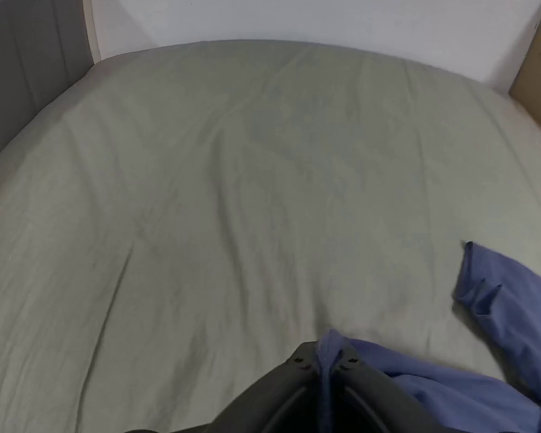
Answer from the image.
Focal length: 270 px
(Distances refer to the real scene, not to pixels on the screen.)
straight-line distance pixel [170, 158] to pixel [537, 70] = 43.8 inches
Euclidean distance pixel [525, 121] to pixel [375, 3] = 22.4 inches
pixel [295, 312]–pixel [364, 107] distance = 13.9 inches
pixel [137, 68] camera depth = 22.5 inches
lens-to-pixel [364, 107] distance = 15.5 inches
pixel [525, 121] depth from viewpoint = 19.1 inches
